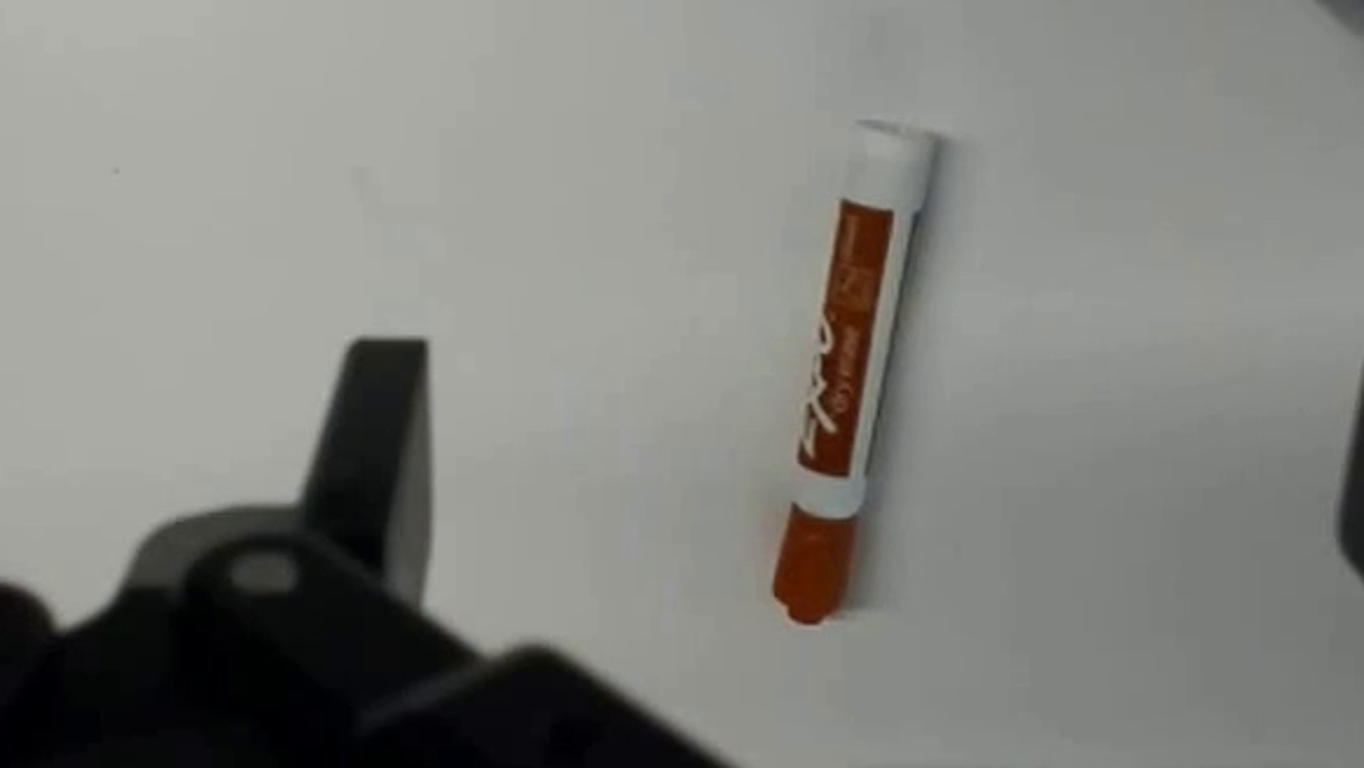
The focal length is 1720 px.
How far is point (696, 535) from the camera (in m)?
0.425
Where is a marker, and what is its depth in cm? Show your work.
Pixel: (848, 368)
Edge pixels: (798, 621), (897, 127)
Size in the image = sqrt((897 - 798)^2 + (621 - 127)^2) = 504 px
Physical size ≈ 12.0 cm
Distance from the camera = focal length * physical size / size in the image = 1720 * 12.0 / 504 = 41.0 cm
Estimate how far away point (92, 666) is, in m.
0.113
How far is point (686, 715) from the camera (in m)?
0.436
